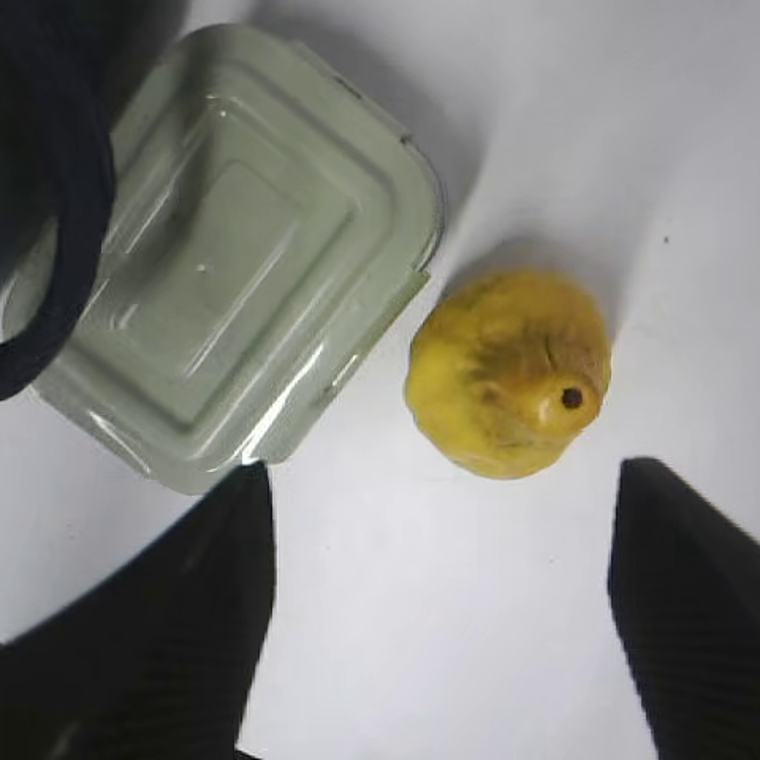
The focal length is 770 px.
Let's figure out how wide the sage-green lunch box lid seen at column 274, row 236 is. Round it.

10 centimetres.

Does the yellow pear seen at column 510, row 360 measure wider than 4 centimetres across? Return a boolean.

True

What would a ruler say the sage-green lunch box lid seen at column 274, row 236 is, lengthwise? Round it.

15 centimetres.

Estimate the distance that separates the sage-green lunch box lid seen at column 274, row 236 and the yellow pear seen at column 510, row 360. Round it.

9 centimetres.

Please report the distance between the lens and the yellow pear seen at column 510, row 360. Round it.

25 centimetres.

